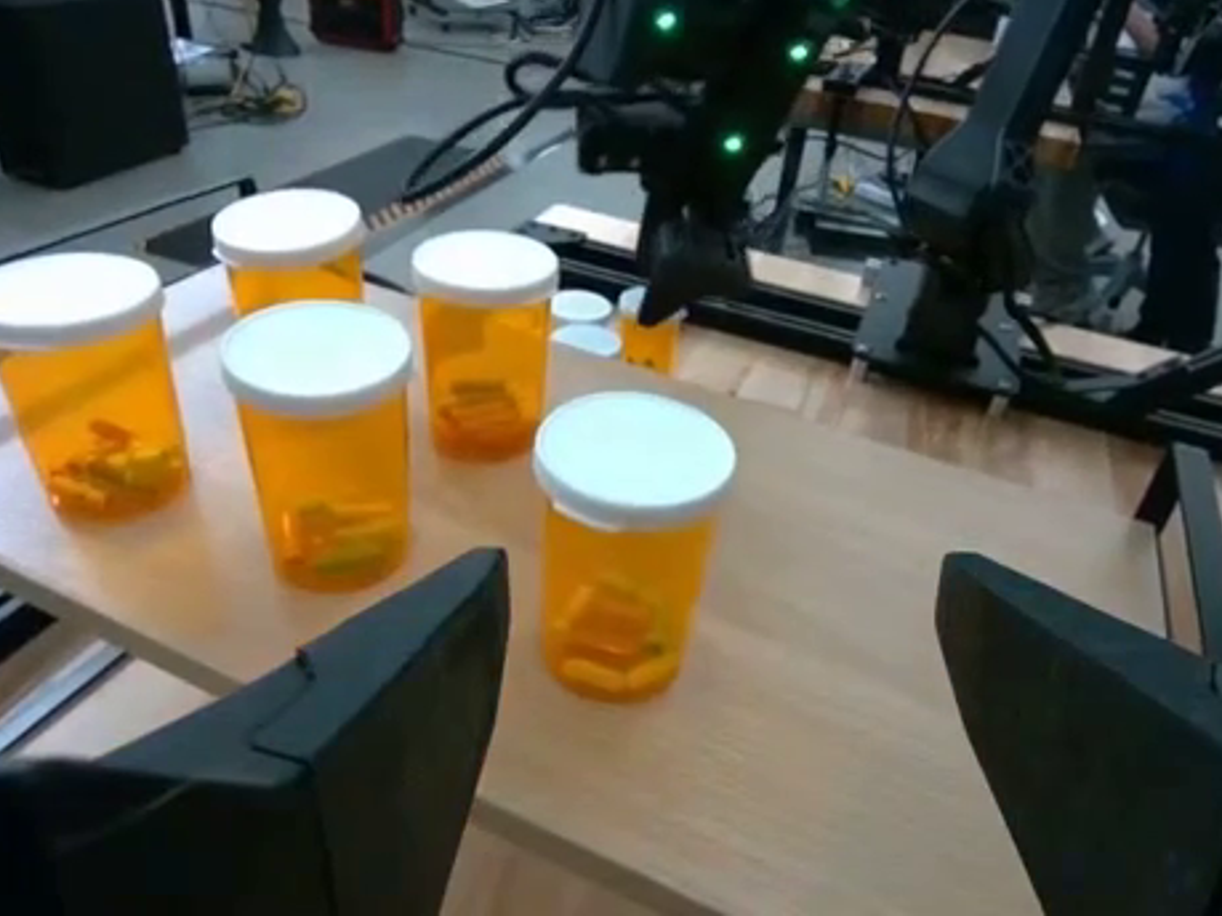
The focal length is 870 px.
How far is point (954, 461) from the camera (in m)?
0.589
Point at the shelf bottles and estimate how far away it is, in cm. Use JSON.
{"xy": [634, 533], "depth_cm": 18.1}
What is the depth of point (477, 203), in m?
3.030
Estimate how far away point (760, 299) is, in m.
0.736
